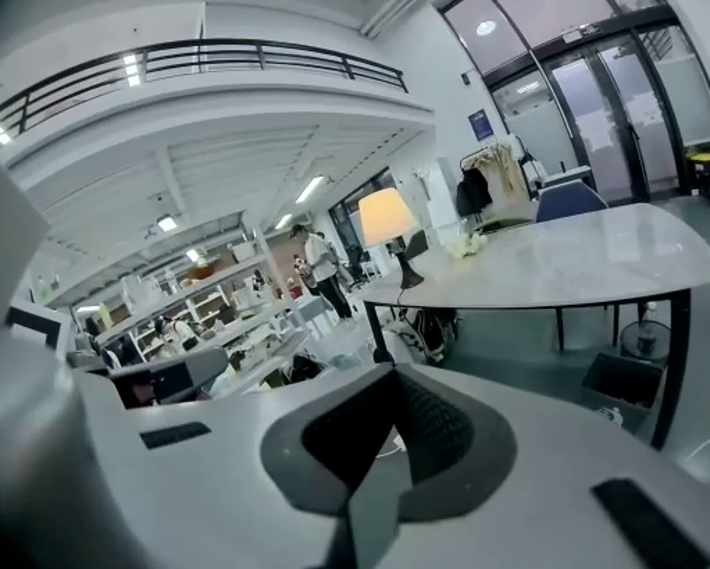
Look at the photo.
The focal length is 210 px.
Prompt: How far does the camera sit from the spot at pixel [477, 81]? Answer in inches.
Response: 79.1 inches

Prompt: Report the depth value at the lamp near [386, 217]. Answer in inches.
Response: 26.4 inches

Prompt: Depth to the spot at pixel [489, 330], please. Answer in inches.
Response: 51.9 inches

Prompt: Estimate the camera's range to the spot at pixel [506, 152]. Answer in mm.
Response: 2105 millimetres

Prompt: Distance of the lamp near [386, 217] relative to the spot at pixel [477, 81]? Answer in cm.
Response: 359.0 centimetres

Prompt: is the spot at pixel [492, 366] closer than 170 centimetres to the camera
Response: yes

